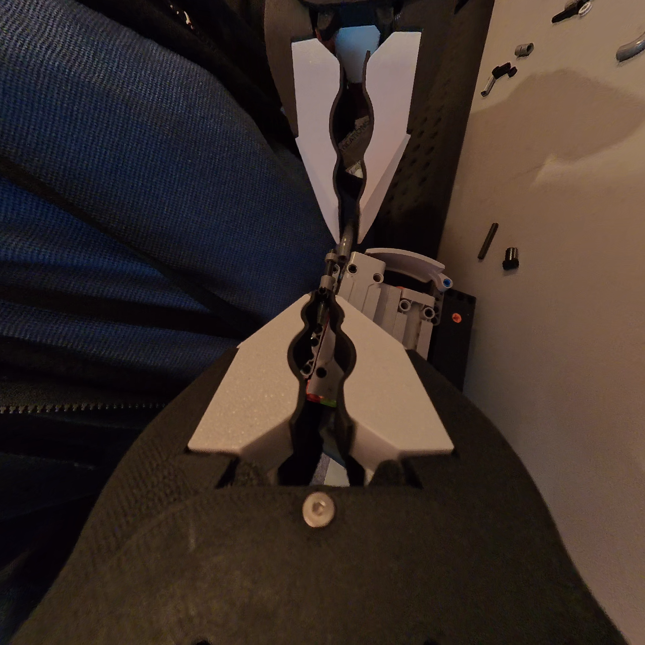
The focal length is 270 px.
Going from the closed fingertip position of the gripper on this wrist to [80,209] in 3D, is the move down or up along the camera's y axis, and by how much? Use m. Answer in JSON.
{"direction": "up", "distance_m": 0.047}

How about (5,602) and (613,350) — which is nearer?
(613,350)

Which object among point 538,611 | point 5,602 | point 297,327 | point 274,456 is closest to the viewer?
point 538,611

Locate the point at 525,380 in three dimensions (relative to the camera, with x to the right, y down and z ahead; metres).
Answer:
(0.126, 0.036, 0.168)

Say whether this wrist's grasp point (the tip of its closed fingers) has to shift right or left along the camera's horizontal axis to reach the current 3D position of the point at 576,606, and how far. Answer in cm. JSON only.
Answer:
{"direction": "right", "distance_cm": 3.9}

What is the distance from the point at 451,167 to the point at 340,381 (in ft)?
0.90

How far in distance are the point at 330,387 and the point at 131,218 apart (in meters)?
0.16

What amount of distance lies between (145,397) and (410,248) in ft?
0.85

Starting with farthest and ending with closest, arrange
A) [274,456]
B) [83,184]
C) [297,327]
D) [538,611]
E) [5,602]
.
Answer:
[5,602], [83,184], [297,327], [274,456], [538,611]

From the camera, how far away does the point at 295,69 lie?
0.464 feet

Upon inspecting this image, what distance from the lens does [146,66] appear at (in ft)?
0.54

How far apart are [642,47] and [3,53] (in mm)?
373

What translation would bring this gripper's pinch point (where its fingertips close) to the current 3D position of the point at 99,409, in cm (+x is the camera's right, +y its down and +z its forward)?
(-12.7, 6.4, 0.1)

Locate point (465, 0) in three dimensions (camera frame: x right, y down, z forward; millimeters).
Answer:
(206, -463, 390)

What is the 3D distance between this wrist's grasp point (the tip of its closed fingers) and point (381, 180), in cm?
7.5

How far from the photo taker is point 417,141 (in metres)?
0.34

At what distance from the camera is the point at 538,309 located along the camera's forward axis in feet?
0.58

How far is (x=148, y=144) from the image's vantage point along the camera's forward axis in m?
0.17

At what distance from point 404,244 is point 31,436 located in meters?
0.32

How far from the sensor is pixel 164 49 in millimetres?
173

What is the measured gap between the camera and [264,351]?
0.303ft

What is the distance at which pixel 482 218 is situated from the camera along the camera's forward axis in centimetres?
24.0

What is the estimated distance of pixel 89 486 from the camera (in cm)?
18.2

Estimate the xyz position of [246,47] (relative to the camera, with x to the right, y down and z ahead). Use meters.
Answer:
(-0.059, -0.215, 0.211)

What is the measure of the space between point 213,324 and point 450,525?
18.6cm

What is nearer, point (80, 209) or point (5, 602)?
point (80, 209)

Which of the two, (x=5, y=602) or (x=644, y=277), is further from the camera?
(x=5, y=602)
